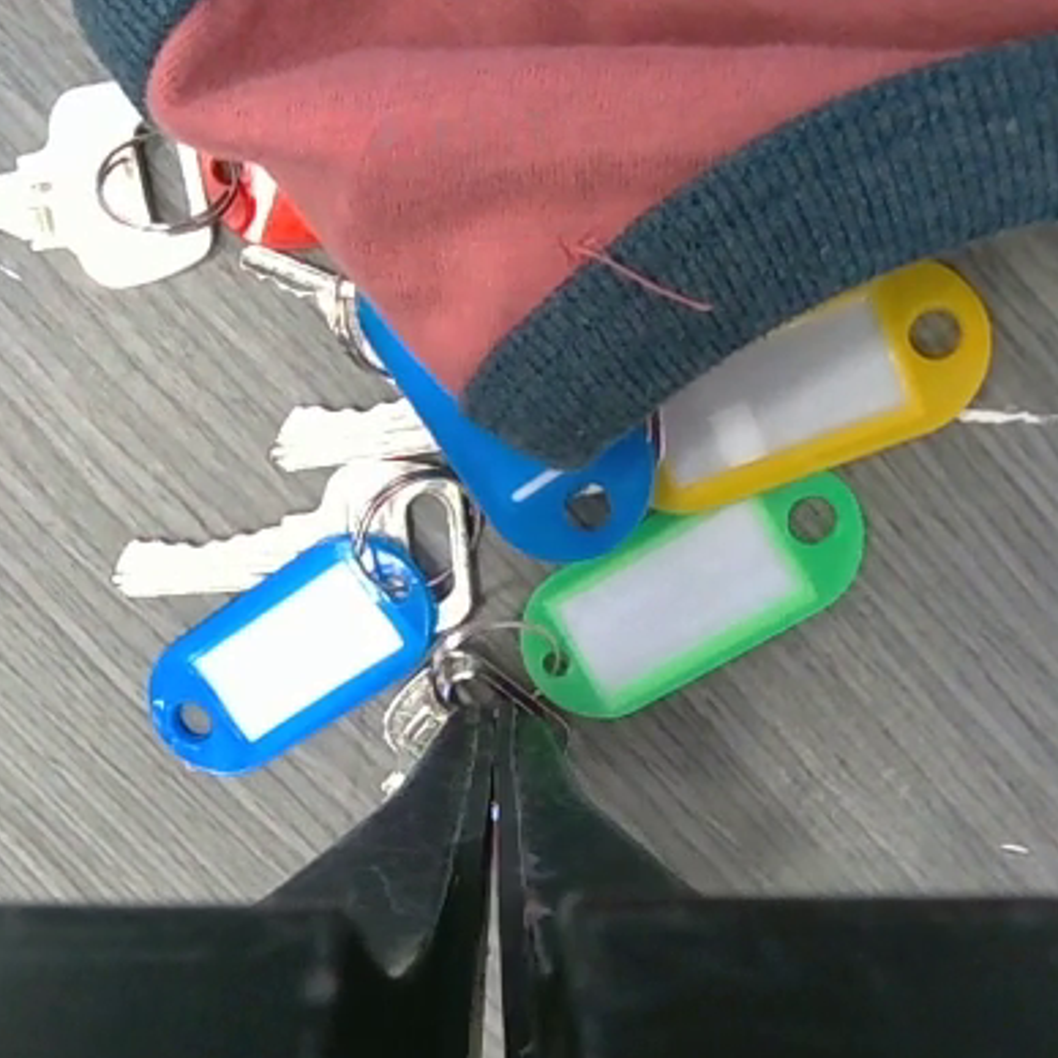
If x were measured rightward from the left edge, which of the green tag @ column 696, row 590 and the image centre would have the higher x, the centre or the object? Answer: The object
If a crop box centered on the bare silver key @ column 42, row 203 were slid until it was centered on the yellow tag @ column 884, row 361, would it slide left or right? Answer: Right
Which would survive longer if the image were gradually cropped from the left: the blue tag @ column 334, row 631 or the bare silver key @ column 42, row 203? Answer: The blue tag
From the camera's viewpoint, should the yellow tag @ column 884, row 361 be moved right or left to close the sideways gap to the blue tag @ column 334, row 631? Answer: Left
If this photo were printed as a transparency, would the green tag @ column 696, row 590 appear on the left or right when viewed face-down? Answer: Left
